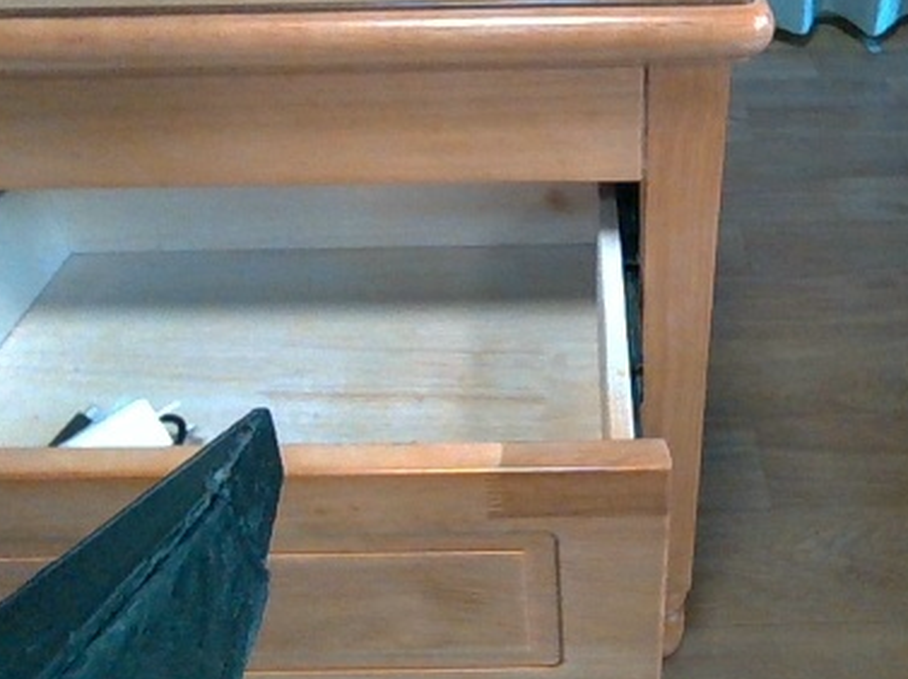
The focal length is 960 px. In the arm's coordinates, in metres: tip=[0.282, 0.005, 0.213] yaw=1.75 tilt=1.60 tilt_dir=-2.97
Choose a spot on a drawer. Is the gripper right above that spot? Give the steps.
Drawer: at (425, 338)
Spot straight below the gripper: below the picture
Offset right in the picture ≈ -0.100 m
Offset up in the picture ≈ 0.356 m
Picture right, in the arm's axes = (cos(yaw), sin(yaw)) = (cos(1.75), sin(1.75)) = (-0.178, 0.984)
Picture up, in the arm's axes = (-sin(yaw), cos(yaw)) = (-0.984, -0.178)
Move = offset right * picture right + offset up * picture up = -0.100 * (-0.178, 0.984) + 0.356 * (-0.984, -0.178) = (-0.333, -0.162) m
Target = tip + move = (0.282, 0.005) + (-0.333, -0.162) = (-0.051, -0.157) m
Length of the move = sqrt((-0.333)^2 + (-0.162)^2) = 0.370 m
Lined up (within 0.02 m)? 0.370 >= 0.02, so no
